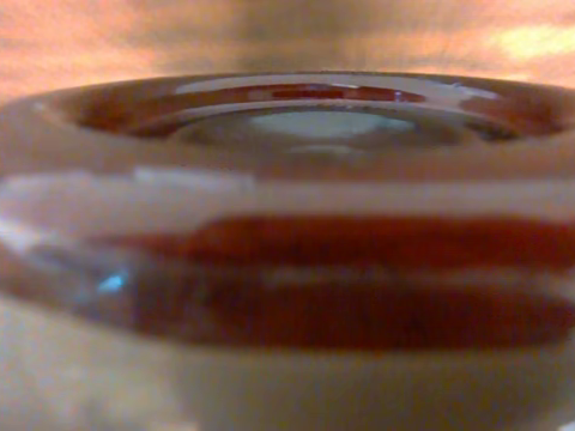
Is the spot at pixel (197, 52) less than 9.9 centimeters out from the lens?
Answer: no
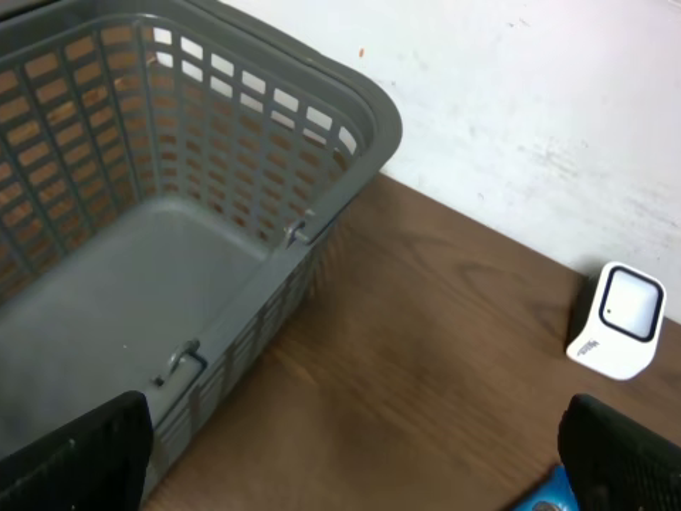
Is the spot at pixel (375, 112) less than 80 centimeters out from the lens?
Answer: yes
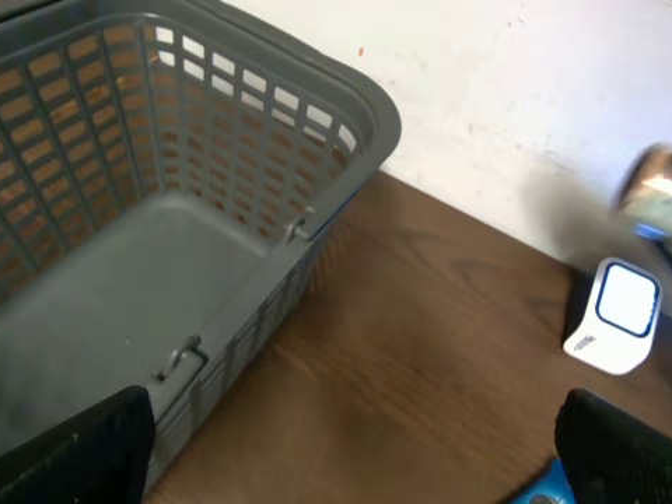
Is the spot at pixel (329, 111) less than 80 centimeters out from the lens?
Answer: yes
